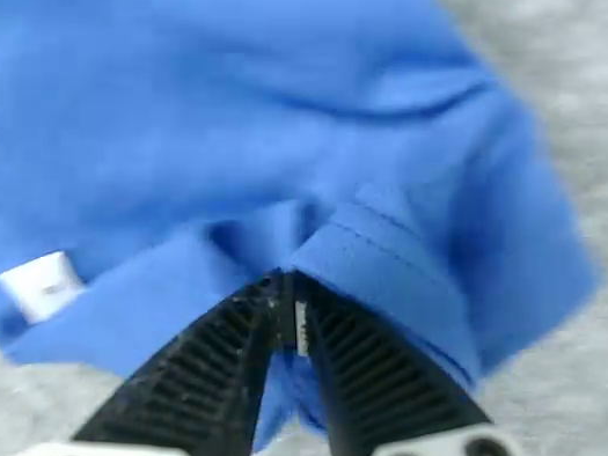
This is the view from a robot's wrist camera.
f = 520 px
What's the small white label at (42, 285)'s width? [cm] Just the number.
2.0

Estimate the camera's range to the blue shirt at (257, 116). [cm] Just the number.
13.7

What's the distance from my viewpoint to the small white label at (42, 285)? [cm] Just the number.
15.0

